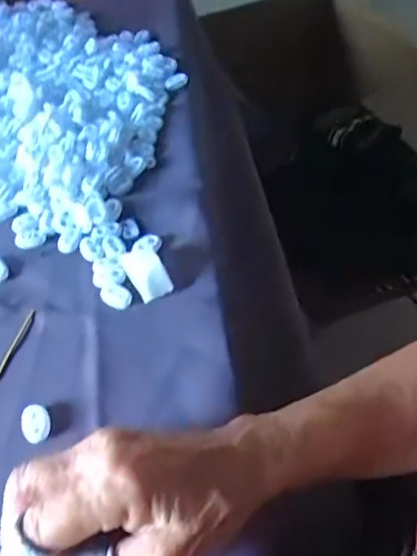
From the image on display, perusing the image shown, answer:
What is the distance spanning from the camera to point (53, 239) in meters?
0.42

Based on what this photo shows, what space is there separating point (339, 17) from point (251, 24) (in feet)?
0.55

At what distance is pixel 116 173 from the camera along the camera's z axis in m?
0.46

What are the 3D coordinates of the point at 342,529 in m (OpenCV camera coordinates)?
(0.088, 0.166, 0.379)

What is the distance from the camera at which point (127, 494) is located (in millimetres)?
230

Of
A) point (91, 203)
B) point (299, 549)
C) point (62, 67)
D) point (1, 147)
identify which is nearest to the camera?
point (299, 549)

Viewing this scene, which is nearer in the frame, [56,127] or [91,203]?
[91,203]

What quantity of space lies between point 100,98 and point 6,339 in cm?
26.1

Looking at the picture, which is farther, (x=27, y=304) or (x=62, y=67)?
(x=62, y=67)

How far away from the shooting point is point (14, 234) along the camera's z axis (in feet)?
1.40

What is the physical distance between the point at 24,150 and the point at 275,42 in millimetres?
881

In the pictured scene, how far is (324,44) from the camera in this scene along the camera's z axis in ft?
3.96

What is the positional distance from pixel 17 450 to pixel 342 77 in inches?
45.64

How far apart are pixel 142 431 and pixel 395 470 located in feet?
0.51

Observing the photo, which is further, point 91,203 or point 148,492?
point 91,203

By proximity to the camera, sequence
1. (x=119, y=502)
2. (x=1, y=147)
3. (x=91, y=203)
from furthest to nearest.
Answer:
(x=1, y=147) > (x=91, y=203) > (x=119, y=502)

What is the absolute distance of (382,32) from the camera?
118.1 centimetres

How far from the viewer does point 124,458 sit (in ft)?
0.79

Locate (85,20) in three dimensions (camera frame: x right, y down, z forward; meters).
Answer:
(-0.136, -0.281, 0.638)

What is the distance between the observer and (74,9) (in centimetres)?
66.2

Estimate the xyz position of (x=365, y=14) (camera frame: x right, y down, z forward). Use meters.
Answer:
(0.292, -0.493, 1.140)

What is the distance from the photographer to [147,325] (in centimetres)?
37.3

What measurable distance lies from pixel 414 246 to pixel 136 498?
477 mm
